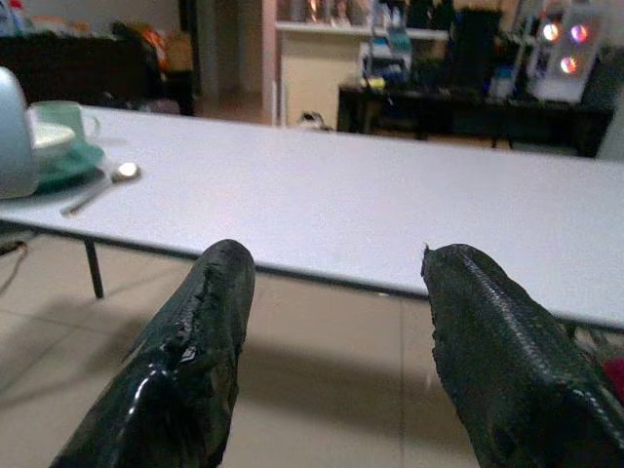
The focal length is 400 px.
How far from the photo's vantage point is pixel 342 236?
481 mm

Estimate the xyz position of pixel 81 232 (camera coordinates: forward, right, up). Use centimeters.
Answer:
(48.0, -27.7, -0.2)

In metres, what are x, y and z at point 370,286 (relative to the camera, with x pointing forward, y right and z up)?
(0.405, 0.061, -0.057)

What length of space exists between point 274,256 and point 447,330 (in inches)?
14.31

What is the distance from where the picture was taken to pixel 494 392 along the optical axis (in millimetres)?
69

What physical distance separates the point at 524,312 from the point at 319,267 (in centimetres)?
36.0

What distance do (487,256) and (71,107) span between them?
0.855 m

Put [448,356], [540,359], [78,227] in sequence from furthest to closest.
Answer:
1. [78,227]
2. [448,356]
3. [540,359]

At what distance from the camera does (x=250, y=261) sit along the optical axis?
0.318 feet

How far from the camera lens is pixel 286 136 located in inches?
35.09

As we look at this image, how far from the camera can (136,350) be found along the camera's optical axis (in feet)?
0.194

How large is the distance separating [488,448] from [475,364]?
0.63 inches

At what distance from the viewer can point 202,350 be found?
6.4cm

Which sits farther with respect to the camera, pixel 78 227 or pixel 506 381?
pixel 78 227

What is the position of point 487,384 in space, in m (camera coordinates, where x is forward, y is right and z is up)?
(0.072, 0.032, -0.028)

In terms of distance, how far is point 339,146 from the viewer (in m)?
0.853

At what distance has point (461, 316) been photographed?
0.079 metres

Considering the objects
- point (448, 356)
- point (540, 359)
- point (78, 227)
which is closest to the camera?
point (540, 359)

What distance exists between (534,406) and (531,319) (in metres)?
0.013

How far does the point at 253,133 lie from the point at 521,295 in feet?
2.890

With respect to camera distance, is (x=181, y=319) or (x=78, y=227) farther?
(x=78, y=227)

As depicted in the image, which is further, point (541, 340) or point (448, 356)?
point (448, 356)

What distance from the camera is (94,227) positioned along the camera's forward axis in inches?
19.14
